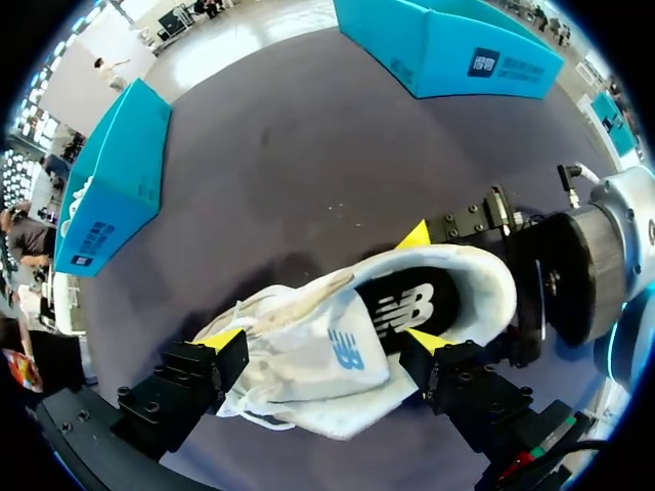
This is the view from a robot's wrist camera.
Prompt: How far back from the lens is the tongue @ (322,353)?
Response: I'd estimate 10.8 centimeters.

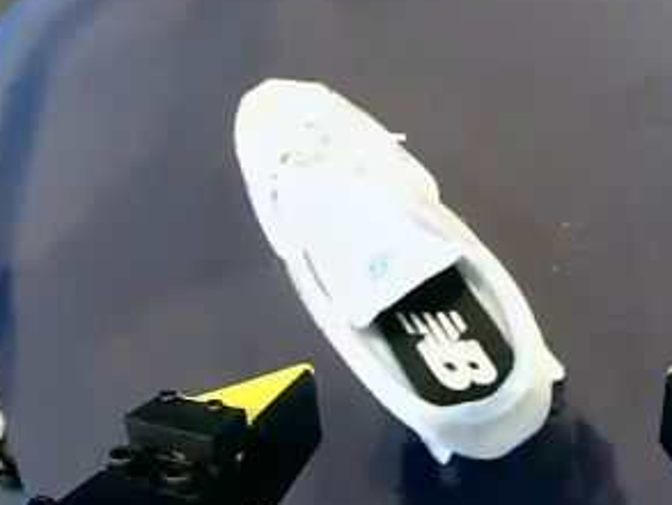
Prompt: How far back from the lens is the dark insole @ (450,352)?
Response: I'd estimate 25.4 centimeters.

